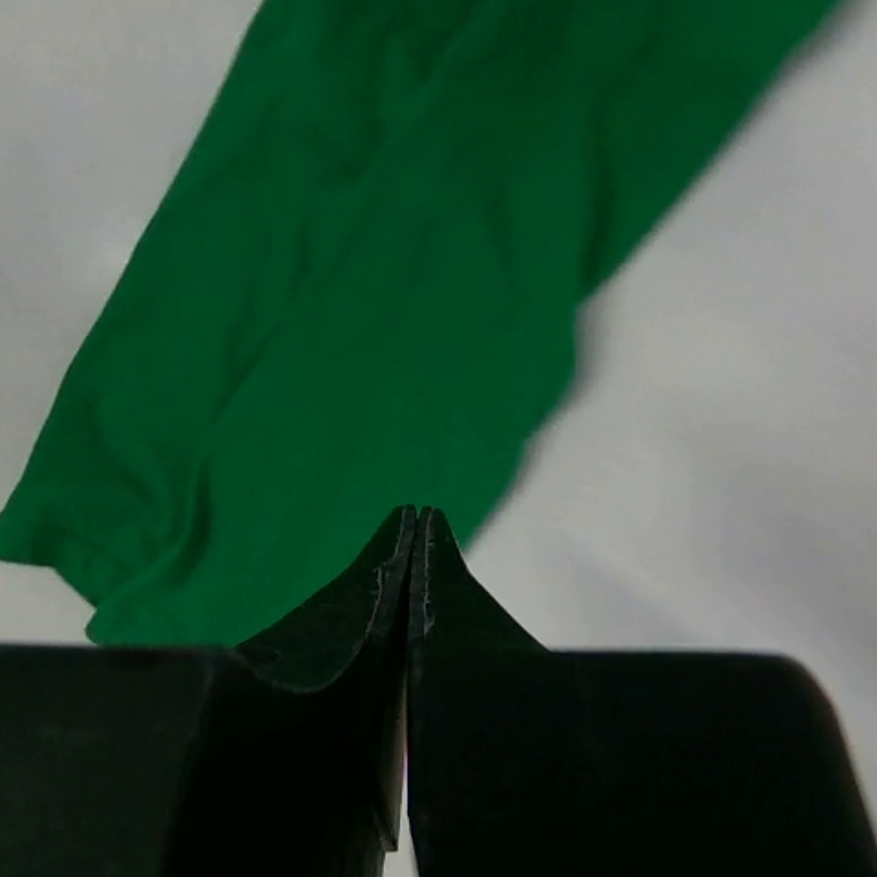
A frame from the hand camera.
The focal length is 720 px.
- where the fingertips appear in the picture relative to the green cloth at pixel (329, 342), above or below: below
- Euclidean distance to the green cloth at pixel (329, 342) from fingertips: 16.2 cm
